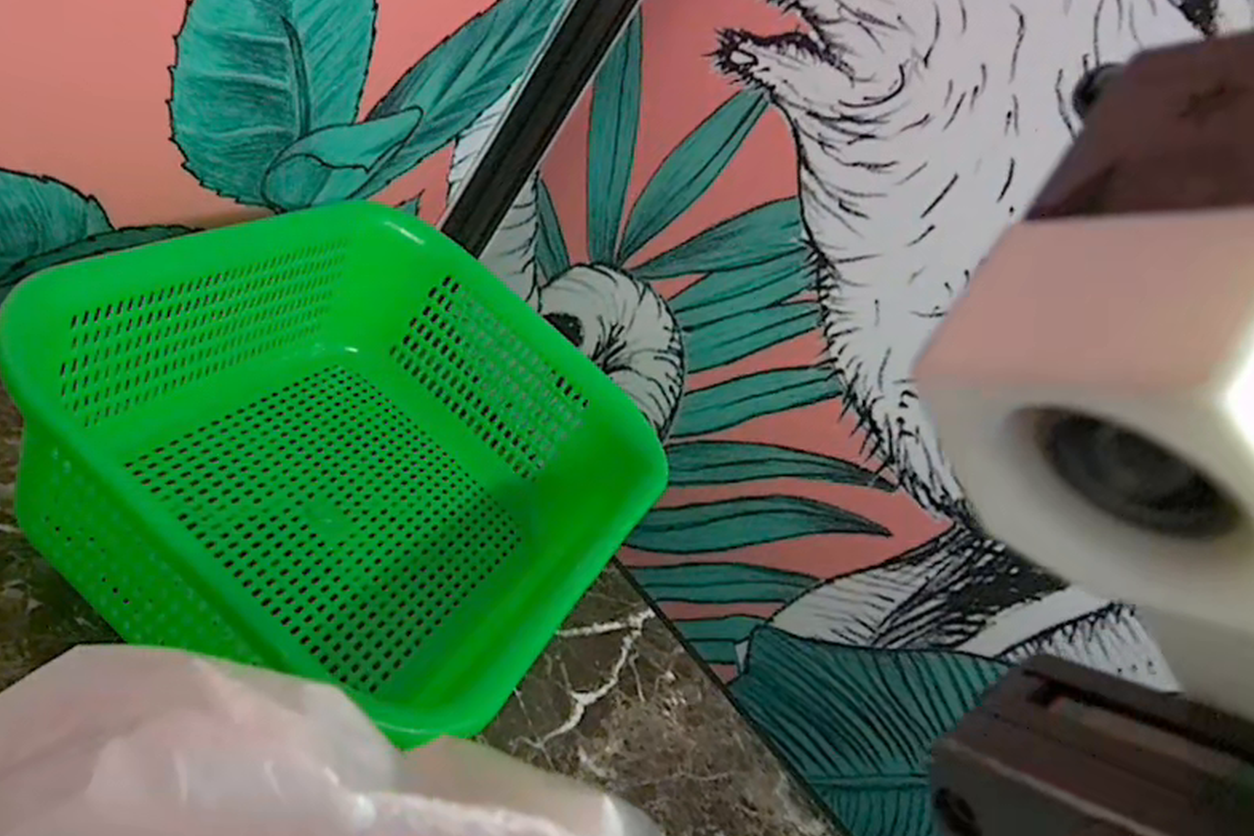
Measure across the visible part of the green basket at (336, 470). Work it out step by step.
True size ≈ 27.3 cm
Opposite edges: (57, 268), (553, 633)
Size in the image = √((553 − 57)² + (633 − 268)²) = 616 px
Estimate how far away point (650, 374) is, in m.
0.827
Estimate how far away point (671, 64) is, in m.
0.802
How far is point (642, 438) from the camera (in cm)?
69.9
